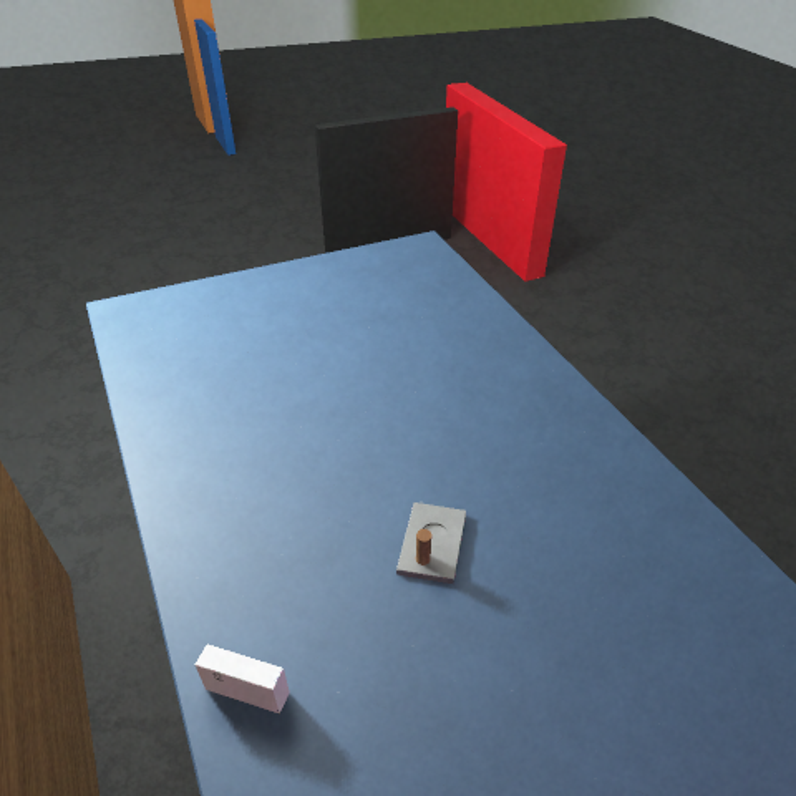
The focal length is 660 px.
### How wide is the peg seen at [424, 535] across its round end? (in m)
0.016m

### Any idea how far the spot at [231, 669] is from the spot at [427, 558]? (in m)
0.223m

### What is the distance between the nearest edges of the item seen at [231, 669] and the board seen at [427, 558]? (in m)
0.160m

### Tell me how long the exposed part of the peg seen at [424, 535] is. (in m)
0.044m

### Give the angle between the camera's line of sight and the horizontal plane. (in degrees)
42°

